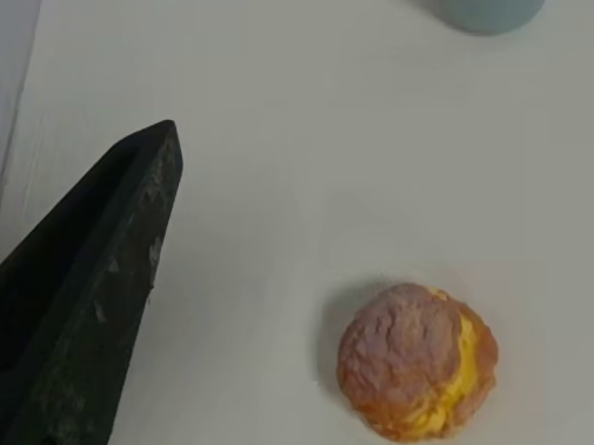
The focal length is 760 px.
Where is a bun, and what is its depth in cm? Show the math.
Position in the image: (415, 363)
Endpoints: (361, 308), (470, 417)
Apparent size = √((470 − 361)² + (417 − 308)²) = 154 px
Physical size ≈ 7.2 cm
Distance from the camera = focal length × physical size / apparent size = 760 × 7.2 / 154 = 35.5 cm
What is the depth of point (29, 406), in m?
0.07
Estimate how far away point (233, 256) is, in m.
0.43
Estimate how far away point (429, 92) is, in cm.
47.2
